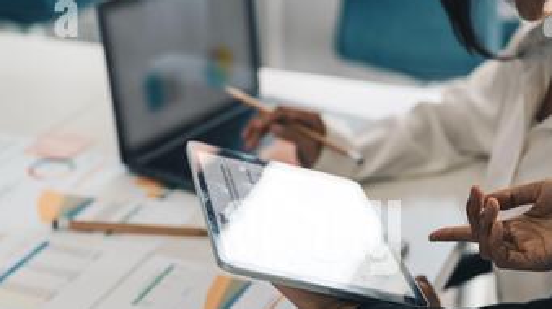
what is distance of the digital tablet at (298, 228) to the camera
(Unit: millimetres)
1227 millimetres

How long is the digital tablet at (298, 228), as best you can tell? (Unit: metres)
0.250 metres

